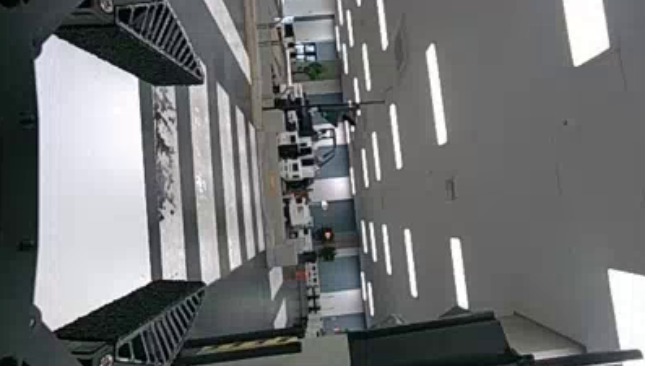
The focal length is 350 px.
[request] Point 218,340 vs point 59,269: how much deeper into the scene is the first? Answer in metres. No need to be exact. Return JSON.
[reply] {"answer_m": 2.1}
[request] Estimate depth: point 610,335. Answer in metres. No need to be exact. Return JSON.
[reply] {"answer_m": 2.0}
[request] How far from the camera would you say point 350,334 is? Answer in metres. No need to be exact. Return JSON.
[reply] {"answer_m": 1.7}
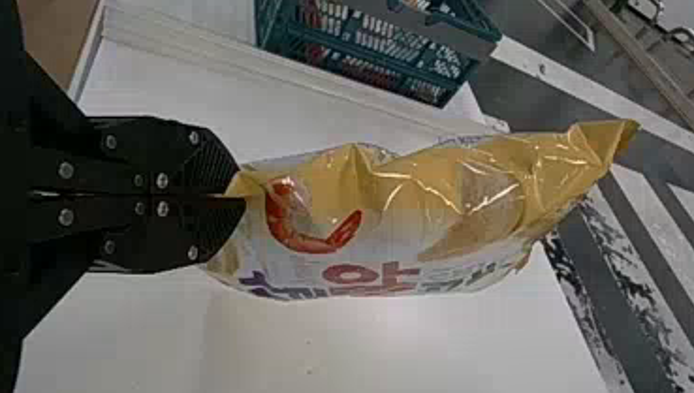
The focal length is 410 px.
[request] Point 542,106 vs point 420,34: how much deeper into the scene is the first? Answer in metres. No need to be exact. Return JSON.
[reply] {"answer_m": 2.5}
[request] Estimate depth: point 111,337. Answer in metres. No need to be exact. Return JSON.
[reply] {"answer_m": 0.3}
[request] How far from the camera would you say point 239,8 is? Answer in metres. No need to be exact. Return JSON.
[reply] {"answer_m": 0.7}
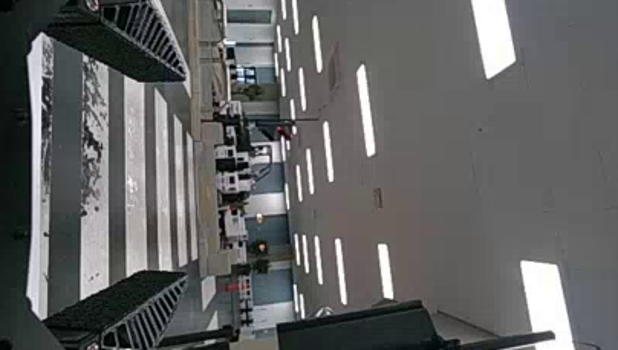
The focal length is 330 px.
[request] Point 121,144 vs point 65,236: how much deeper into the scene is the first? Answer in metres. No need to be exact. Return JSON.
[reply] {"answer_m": 0.9}
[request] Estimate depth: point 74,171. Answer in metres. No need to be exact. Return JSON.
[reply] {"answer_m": 2.1}
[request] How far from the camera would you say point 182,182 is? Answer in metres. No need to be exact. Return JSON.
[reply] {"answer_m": 5.2}
